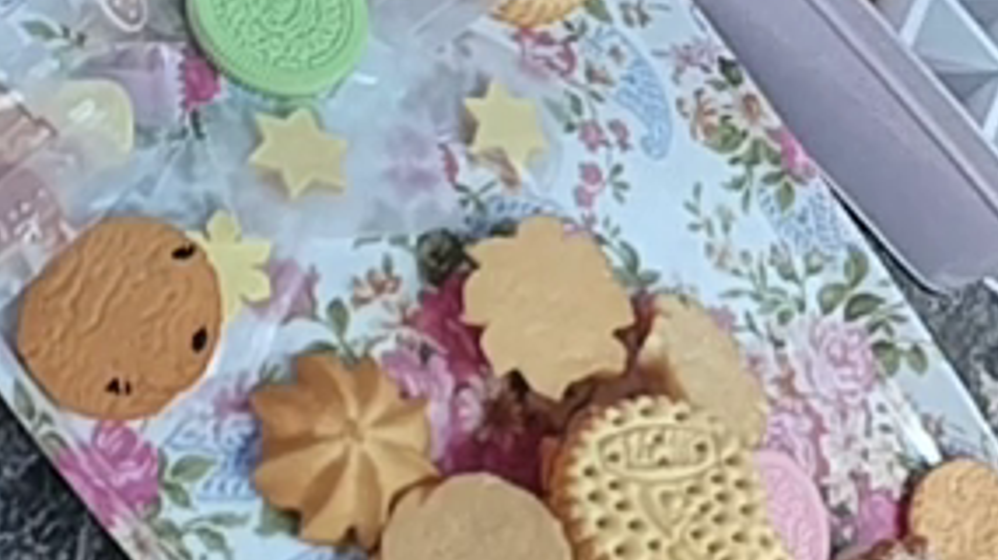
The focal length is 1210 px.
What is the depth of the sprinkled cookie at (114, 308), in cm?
24.6
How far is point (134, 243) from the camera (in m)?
0.235
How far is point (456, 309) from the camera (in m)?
0.279
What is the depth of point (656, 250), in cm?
31.5
